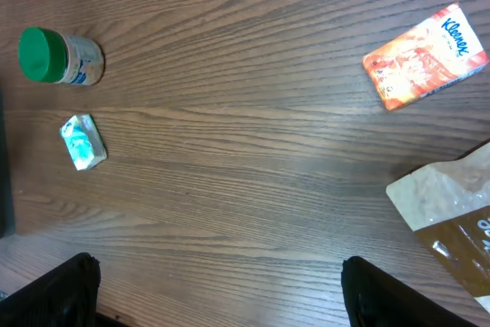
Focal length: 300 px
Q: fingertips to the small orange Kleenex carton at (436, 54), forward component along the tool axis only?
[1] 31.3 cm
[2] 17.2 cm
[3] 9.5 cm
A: [2] 17.2 cm
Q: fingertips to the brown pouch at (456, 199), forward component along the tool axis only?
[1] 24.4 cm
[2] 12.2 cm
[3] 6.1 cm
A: [2] 12.2 cm
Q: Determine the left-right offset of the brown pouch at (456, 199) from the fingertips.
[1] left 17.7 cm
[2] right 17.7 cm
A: [2] right 17.7 cm
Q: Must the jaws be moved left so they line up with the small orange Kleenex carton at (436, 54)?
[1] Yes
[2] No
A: [2] No
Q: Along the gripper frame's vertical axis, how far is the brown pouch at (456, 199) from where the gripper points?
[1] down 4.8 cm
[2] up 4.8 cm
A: [1] down 4.8 cm
